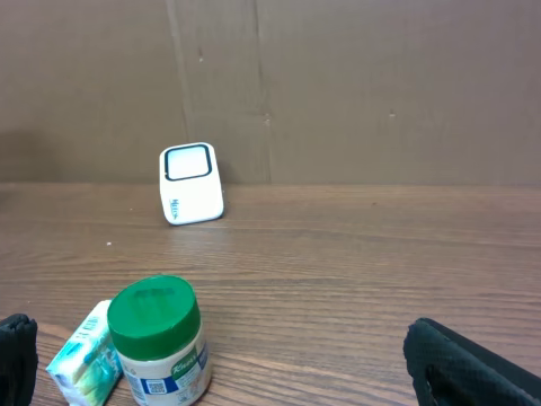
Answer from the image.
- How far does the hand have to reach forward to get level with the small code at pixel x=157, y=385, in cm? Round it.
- 11 centimeters
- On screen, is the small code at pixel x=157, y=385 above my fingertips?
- No
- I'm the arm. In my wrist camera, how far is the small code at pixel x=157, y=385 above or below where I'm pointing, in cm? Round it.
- Down: 15 centimeters
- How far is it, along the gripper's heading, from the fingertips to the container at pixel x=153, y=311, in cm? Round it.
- 13 centimeters
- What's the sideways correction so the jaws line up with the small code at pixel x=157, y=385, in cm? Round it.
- Left: 5 centimeters
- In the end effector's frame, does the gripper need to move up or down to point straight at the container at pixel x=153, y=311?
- Down
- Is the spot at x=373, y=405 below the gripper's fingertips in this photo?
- Yes
